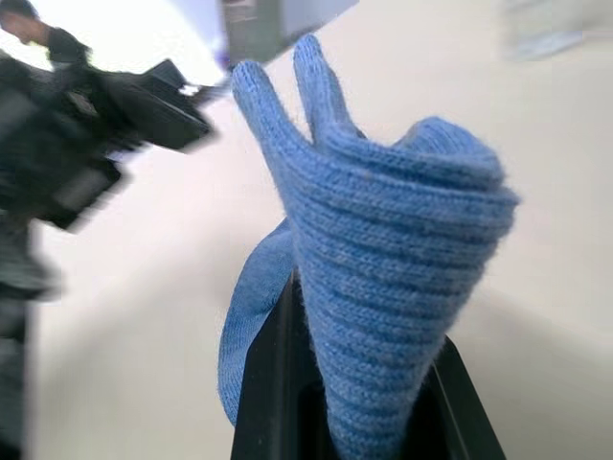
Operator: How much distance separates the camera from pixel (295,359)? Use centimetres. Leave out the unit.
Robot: 6.2
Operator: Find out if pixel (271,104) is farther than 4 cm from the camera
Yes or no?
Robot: Yes
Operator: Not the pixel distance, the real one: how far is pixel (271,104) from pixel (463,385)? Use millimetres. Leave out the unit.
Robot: 57
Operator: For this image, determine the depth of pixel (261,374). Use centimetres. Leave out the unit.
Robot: 6.1
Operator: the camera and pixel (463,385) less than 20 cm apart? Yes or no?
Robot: Yes
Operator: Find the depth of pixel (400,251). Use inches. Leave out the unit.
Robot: 2.0
